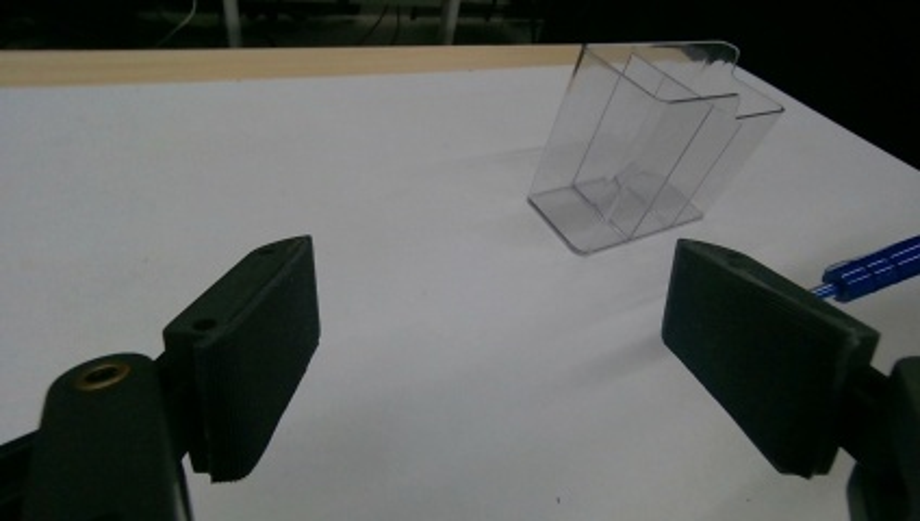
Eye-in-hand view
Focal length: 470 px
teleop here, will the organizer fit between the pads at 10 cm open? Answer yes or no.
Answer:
no
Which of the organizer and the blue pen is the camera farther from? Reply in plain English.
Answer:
It would be the organizer.
